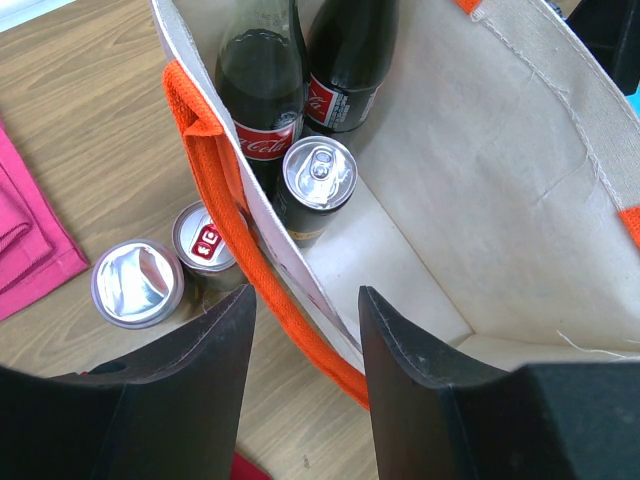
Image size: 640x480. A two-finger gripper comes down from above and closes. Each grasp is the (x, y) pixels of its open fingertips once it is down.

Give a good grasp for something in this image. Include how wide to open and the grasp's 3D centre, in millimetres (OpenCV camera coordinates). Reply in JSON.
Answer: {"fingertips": [[123, 342], [171, 234]], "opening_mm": 79, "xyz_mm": [-120, 29, 268]}

